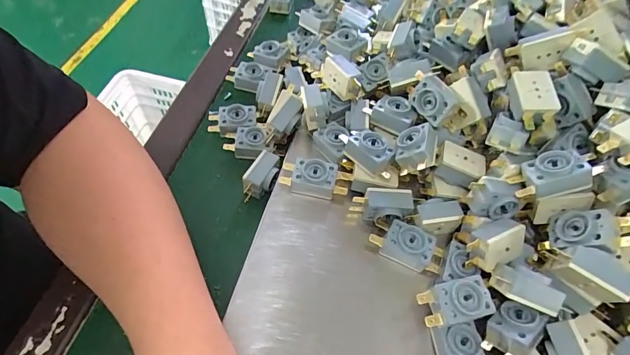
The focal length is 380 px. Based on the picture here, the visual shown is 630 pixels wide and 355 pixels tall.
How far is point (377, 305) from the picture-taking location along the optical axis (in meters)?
0.277

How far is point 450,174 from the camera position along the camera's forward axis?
0.998 feet

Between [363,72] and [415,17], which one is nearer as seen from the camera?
[363,72]

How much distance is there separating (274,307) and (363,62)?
9.39 inches

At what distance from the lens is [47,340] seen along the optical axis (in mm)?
269

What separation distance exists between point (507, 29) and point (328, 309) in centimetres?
28.4

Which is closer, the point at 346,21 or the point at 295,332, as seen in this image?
the point at 295,332

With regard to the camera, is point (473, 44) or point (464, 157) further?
point (473, 44)

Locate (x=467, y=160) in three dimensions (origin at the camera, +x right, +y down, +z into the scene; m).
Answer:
(0.124, -0.013, 0.306)

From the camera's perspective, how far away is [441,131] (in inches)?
12.62

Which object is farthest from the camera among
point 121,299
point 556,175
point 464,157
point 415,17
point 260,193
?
point 415,17

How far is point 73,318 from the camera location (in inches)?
10.97

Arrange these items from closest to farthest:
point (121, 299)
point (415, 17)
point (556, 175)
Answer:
point (121, 299), point (556, 175), point (415, 17)

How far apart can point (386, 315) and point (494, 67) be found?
8.26 inches

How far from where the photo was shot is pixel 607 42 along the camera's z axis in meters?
0.302

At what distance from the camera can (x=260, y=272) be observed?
11.22 inches

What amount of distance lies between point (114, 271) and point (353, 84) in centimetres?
23.5

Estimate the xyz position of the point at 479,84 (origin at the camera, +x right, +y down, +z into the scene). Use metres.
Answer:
(0.135, -0.076, 0.309)

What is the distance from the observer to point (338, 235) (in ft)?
1.008

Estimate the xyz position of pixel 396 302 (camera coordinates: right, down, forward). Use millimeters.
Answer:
(60, 92, 278)

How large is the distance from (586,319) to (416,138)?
0.172 meters

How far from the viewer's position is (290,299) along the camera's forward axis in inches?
10.85

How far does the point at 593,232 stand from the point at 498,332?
92 mm
